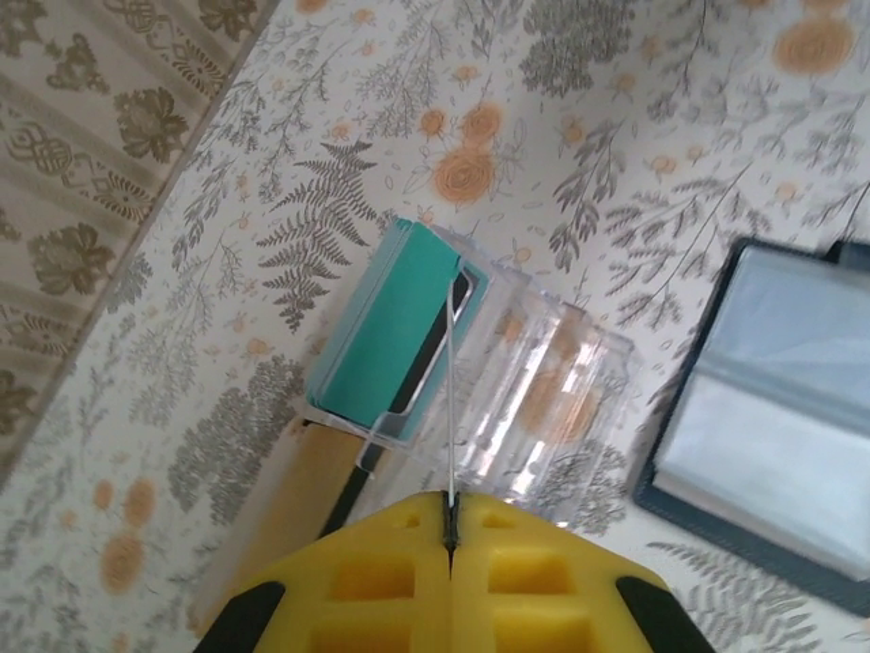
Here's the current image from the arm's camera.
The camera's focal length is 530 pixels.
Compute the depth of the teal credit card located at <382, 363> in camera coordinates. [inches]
~9.2in.

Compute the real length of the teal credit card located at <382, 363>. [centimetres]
~8.9cm.

